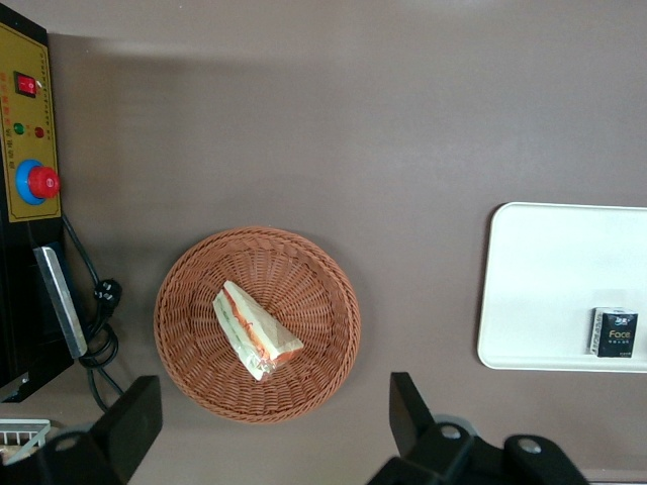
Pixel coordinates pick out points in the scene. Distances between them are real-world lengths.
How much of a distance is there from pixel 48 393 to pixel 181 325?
0.27 meters

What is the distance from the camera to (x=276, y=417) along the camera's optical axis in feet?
1.90

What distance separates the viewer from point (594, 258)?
23.86 inches

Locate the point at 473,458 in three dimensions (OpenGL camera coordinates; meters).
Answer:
(0.037, -0.053, -0.099)

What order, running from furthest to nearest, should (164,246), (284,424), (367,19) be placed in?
(284,424)
(164,246)
(367,19)

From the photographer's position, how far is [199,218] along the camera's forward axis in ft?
1.92

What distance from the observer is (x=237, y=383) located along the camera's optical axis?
2.000 ft

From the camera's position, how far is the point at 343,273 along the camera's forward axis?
1.798 ft

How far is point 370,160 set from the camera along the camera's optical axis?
578 millimetres

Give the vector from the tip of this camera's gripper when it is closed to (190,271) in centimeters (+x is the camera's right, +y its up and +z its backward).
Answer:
(-18.2, 1.9, -39.7)

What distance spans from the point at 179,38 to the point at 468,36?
16.07 inches

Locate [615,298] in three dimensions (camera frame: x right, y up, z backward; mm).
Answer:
(458, -80, -617)

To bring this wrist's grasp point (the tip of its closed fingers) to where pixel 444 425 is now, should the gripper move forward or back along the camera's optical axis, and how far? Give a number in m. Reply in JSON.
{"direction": "back", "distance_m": 0.057}

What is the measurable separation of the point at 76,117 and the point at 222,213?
0.812 ft

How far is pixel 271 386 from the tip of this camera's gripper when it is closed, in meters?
0.48

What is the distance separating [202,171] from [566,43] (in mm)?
555

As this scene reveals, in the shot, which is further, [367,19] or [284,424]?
[284,424]

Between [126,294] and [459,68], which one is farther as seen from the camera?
[126,294]

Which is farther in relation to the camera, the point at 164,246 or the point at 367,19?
the point at 164,246

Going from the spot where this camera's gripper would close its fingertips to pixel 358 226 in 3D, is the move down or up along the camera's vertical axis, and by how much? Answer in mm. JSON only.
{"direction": "up", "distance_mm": 84}

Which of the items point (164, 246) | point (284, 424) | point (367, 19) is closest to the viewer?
point (367, 19)

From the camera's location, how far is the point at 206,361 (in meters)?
0.60

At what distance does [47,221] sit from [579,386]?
848mm

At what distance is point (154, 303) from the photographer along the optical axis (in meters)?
0.60

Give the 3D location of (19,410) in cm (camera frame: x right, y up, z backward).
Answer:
(-49.6, -26.3, -63.1)

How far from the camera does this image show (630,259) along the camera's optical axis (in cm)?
60.8

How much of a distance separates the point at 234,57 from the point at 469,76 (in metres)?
0.34
